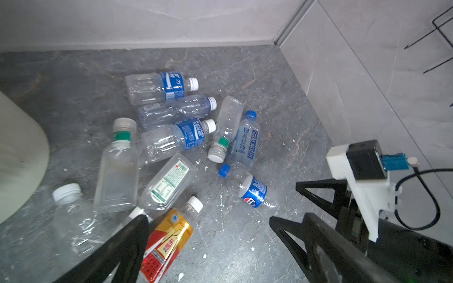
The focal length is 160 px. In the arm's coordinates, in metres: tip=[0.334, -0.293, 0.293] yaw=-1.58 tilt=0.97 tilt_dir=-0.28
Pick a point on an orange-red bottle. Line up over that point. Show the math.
Orange-red bottle: at (169, 240)
Spot straight below the gripper: (181, 220)
Offset right in the image ≈ -0.017 m
Offset up in the image ≈ -0.028 m
Image right, in the arm's axes = (cos(yaw), sin(yaw)) = (cos(-1.58), sin(-1.58)) = (-0.009, -1.000)
Image up, in the arm's axes = (-sin(yaw), cos(yaw)) = (1.000, -0.009)
Move = offset right · image right + offset up · image up = -0.017 · (-0.009, -1.000) + (-0.028) · (1.000, -0.009) = (-0.028, 0.017) m
New position = tip + move = (0.334, -0.293) + (-0.028, 0.017) = (0.306, -0.276) m
Length of the move = √((-0.028)² + 0.017²) = 0.033 m
Lined up to begin with (within 0.02 m)? 0.033 ≥ 0.02, so no
